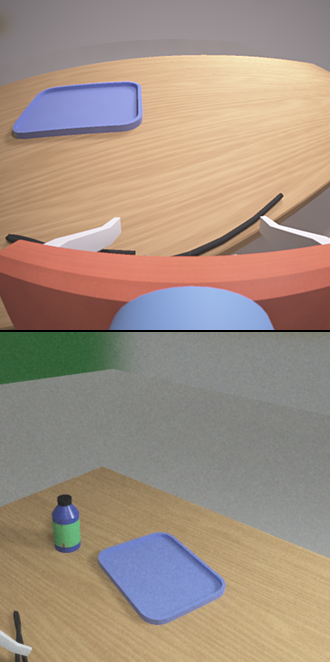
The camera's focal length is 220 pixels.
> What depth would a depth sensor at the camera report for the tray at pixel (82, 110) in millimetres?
~385 mm.
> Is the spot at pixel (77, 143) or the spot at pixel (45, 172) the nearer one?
The spot at pixel (45, 172).
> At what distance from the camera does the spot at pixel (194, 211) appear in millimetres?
~231 mm.
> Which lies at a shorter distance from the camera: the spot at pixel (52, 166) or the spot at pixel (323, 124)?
The spot at pixel (52, 166).
